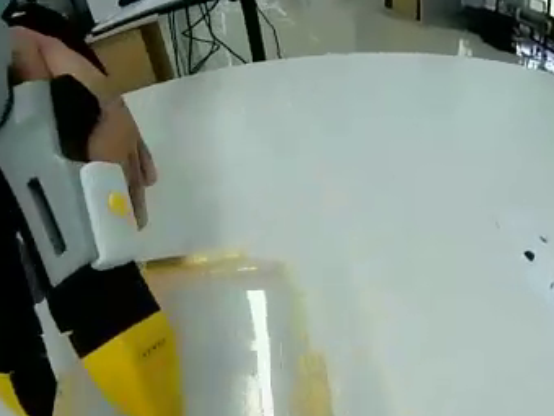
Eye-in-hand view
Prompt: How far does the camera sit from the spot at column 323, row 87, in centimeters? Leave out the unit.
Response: 48.9

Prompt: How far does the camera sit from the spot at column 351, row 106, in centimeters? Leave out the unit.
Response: 43.7

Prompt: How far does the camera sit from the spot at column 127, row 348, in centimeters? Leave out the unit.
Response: 8.7

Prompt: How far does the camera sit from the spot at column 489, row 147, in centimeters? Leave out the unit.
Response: 36.3

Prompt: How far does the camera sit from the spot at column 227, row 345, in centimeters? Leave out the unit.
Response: 20.8

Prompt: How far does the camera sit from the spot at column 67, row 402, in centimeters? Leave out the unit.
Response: 17.5

